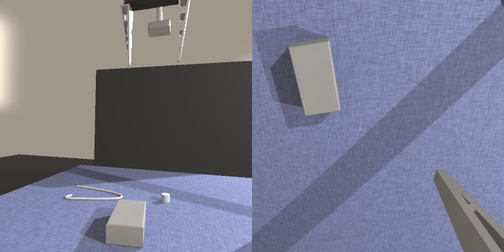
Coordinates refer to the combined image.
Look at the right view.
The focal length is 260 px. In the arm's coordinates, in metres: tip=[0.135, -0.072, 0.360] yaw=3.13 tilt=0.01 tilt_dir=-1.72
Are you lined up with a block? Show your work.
Block: pixel (315, 76)
Going straight down, the gripper lands at: (336, 47)
Offset right in the image ≈ -0.032 m
Offset up in the image ≈ -0.033 m
Image right, in the arm's axes = (cos(yaw), sin(yaw)) = (cos(3.13), sin(3.13)) = (-1.000, 0.012)
Image up, in the arm's axes = (-sin(yaw), cos(yaw)) = (-0.012, -1.000)
Move = offset right × image right + offset up × image up = -0.032 × (-1.000, 0.012) + (-0.033) × (-0.012, -1.000) = (0.032, 0.033) m
Goal = tip + move = (0.135, -0.072) + (0.032, 0.033) = (0.167, -0.039) m
Length of the move = √(0.032² + 0.033²) = 0.046 m
Lined up (within 0.02 m)? 0.046 ≥ 0.02, so no
